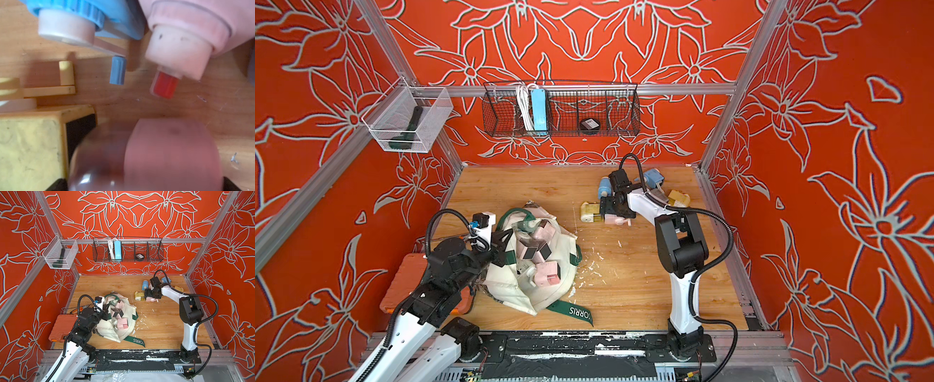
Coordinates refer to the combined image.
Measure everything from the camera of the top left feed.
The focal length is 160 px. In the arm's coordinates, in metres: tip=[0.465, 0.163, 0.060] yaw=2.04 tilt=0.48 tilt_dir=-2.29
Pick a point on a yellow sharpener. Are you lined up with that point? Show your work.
Yellow sharpener: at (18, 151)
Going straight down, the gripper lands at: (144, 187)
Error right in the image ≈ -0.076 m
Error up in the image ≈ 0.017 m
Image right, in the arm's axes = (cos(yaw), sin(yaw)) = (cos(2.04), sin(2.04)) = (-0.452, 0.892)
Image up, in the arm's axes = (-sin(yaw), cos(yaw)) = (-0.892, -0.452)
Move = error right · image right + error up · image up = -0.076 · (-0.452, 0.892) + 0.017 · (-0.892, -0.452) = (0.019, -0.075) m
Target = tip + move = (0.465, 0.163) + (0.019, -0.075) = (0.484, 0.088) m
Distance to move = √(0.019² + (-0.075)²) = 0.077 m
Lined up (within 0.02 m)? 0.077 ≥ 0.02, so no
